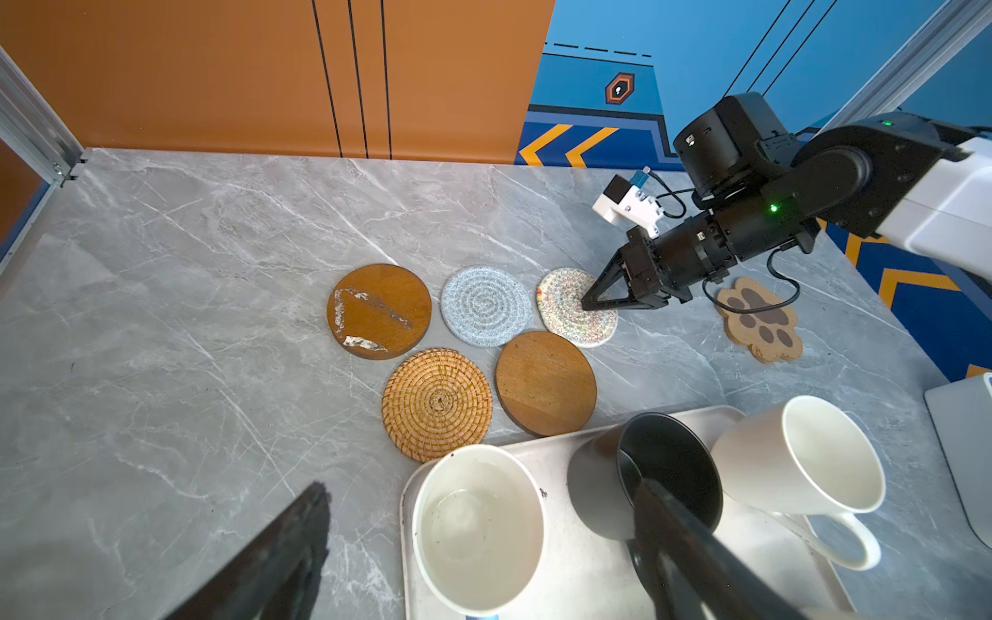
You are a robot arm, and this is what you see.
the rattan coaster at column 439, row 397 observed depth: 34.6 centimeters
end effector lateral offset to the black cup at column 652, row 448: Right by 15.2 centimeters
fingertips → the white cup at column 814, row 459: 37.5 centimeters
gripper lateral delta to the rattan coaster at column 439, row 397: Left by 4.1 centimeters
